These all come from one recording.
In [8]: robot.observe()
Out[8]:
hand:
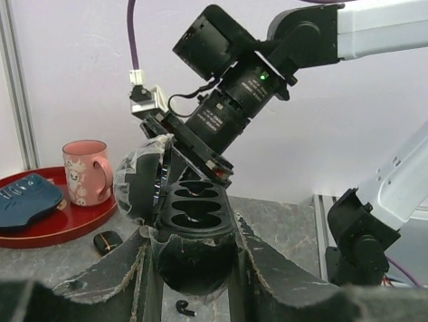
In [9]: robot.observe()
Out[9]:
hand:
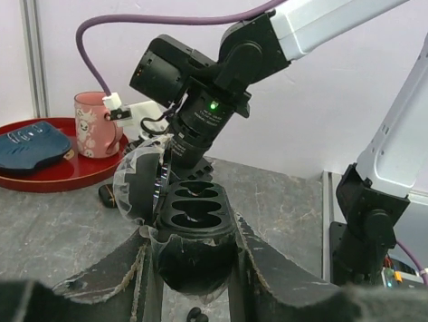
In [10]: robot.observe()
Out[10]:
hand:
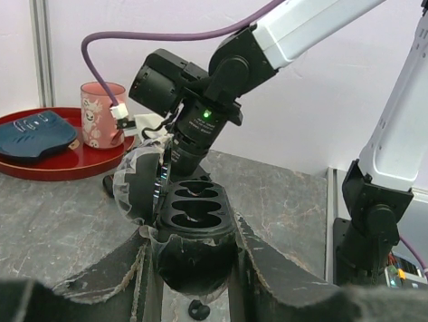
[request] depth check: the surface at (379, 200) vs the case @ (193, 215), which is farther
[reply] The surface at (379, 200)
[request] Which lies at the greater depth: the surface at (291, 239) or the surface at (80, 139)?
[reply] The surface at (80, 139)
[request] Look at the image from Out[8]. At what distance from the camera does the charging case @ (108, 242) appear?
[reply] Around 58.5 centimetres
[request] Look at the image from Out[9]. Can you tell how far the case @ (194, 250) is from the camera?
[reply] Around 11.0 centimetres
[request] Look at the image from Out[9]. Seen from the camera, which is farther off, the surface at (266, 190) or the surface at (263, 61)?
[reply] The surface at (266, 190)
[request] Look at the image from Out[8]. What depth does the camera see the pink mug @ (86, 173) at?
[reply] Around 68.4 centimetres
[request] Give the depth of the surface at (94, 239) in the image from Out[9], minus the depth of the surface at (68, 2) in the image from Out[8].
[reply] -24.8 centimetres
